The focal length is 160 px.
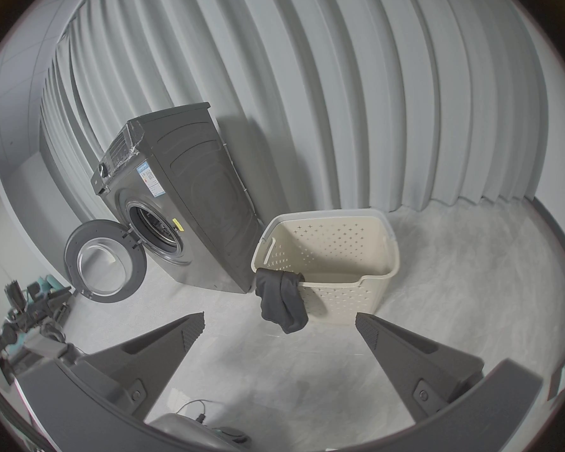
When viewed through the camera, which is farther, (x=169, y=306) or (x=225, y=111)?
(x=169, y=306)

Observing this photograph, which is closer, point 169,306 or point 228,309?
point 228,309

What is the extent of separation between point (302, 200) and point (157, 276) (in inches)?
51.94

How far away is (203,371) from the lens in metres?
0.519

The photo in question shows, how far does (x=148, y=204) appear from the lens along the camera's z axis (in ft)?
1.648

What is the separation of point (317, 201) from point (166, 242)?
36.43 inches

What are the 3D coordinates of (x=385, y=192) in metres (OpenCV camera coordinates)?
(0.600, -0.199, 0.861)

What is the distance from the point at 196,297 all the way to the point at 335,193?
1046 mm

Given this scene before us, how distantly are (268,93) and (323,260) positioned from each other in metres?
0.843

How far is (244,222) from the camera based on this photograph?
2.687ft

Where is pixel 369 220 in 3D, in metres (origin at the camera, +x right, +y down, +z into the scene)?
(0.283, -0.020, 0.506)

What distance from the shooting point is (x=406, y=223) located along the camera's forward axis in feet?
2.744

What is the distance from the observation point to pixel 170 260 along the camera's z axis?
2.486 ft

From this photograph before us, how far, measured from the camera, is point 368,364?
16.35 inches

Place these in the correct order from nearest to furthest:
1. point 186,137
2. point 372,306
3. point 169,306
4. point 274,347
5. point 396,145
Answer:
point 372,306 < point 186,137 < point 274,347 < point 396,145 < point 169,306

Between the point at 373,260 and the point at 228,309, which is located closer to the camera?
the point at 373,260

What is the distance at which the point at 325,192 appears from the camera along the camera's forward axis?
3.111 ft

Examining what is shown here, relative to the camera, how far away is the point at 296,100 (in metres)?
0.679

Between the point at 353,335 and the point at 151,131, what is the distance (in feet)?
3.143

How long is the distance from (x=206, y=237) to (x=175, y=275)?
56.5 centimetres

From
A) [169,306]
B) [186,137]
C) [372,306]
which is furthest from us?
[169,306]

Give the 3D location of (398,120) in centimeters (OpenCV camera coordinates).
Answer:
(55.7, -50.8, 61.2)

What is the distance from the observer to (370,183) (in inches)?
34.73
